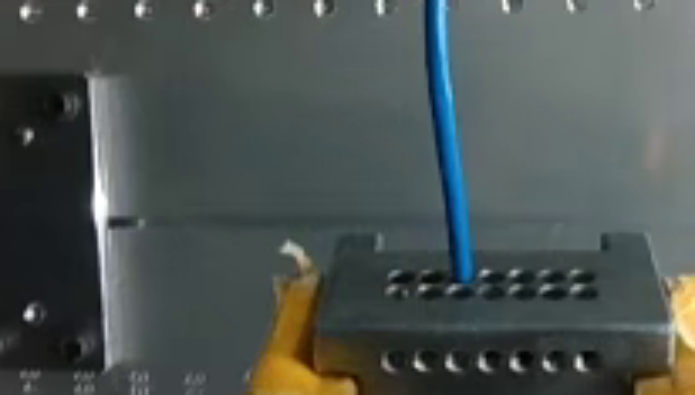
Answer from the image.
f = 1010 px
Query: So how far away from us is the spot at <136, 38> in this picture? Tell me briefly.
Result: The camera is 34.2 cm from the spot at <136, 38>.
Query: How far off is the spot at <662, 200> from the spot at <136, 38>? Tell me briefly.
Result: About 17.7 cm, straight-line.
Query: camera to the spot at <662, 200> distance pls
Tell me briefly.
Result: The spot at <662, 200> sits about 30.5 cm away.
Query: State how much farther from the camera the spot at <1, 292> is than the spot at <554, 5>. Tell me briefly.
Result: It's 6.0 cm deeper.
